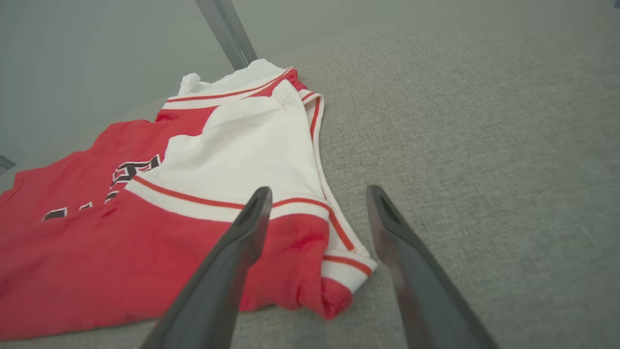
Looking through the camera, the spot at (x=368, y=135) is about 167 mm away.
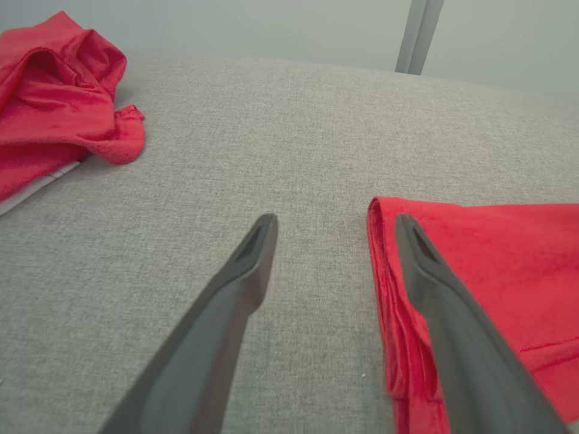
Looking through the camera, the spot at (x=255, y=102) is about 283 mm away.
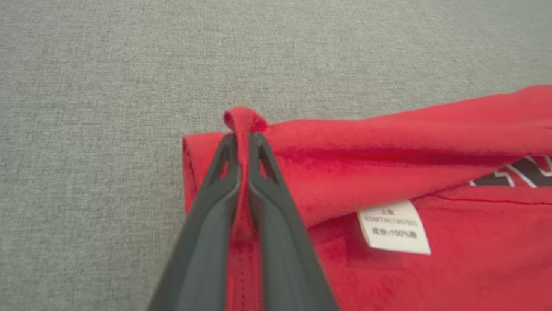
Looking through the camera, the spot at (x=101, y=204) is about 117 mm away.
